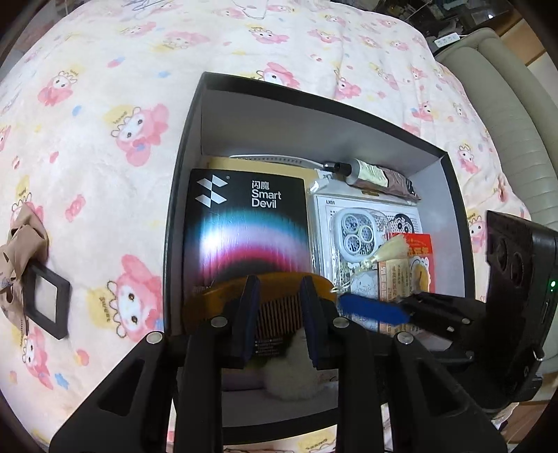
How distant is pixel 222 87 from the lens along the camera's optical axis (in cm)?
13.1

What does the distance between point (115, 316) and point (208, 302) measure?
0.111m

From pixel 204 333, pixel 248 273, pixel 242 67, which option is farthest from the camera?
pixel 242 67

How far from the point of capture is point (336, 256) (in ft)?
0.608

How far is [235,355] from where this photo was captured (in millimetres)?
65

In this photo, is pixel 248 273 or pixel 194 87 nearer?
pixel 248 273

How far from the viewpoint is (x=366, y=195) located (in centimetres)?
22.9

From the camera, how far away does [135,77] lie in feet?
0.651

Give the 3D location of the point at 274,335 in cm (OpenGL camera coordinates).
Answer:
(-0.2, -8.4, -15.2)

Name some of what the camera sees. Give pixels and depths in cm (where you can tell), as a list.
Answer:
- cartoon-print blanket [105,105]
- black box [456,195]: 19.6 cm
- wooden comb [279,306]: 15.8 cm
- smart devil pack [244,223]: 16.7 cm

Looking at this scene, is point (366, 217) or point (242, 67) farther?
point (242, 67)

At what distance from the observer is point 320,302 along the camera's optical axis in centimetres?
9.2

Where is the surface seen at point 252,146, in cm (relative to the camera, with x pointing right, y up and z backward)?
(-2.5, 8.2, -20.8)

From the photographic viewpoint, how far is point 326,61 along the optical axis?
31.8 centimetres

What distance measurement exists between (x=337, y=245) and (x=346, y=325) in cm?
11.9

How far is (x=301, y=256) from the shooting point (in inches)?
6.96

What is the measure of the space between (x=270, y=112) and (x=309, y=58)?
0.881ft

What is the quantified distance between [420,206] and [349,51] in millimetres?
413
